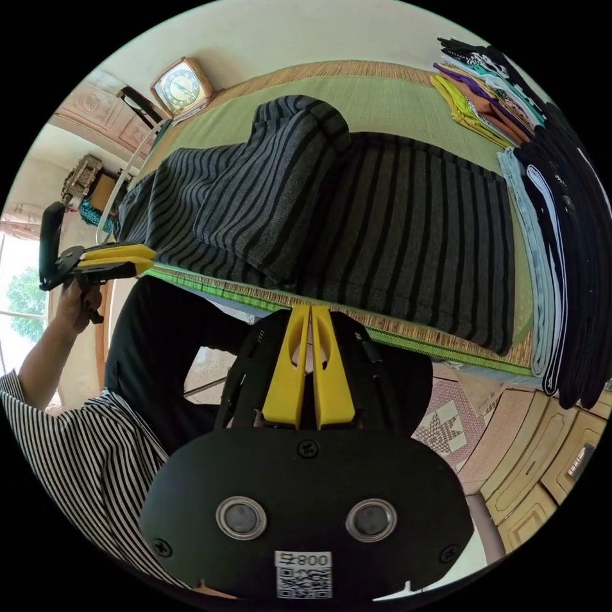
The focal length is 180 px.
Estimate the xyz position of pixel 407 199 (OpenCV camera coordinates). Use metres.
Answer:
(0.138, -0.146, 0.200)

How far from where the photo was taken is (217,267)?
23.9cm

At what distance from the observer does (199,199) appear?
0.284 metres

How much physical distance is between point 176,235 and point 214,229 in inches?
5.43

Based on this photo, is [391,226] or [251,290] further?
[251,290]

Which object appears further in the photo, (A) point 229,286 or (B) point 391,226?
(A) point 229,286

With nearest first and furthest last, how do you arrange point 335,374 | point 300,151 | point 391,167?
1. point 335,374
2. point 300,151
3. point 391,167

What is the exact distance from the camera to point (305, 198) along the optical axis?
17.0 centimetres

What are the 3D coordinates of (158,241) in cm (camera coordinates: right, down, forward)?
(-29.5, -13.0, 28.0)

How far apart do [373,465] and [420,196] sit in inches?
11.46

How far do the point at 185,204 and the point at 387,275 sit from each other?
0.411 meters

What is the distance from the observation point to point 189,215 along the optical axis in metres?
0.303

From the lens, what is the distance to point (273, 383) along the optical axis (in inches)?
2.74

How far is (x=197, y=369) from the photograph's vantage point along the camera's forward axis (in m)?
1.025

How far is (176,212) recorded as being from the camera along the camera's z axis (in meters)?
0.312

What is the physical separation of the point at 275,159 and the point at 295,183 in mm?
72

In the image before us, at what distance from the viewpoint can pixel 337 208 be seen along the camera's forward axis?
8.71 inches

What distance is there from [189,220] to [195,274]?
120 mm

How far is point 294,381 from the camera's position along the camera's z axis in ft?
0.233

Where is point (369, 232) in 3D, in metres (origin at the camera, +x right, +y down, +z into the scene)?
(0.078, -0.092, 0.207)

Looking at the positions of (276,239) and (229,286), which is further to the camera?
(229,286)

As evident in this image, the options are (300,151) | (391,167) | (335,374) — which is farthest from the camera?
(391,167)

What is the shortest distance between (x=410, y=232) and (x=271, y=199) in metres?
0.173
